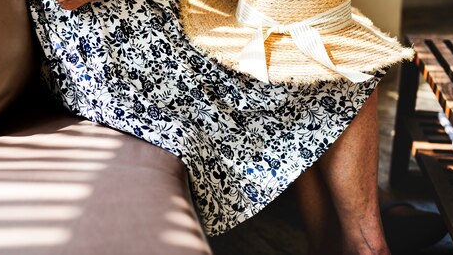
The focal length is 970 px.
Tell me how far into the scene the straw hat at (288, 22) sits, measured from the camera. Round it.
That's 164 cm.

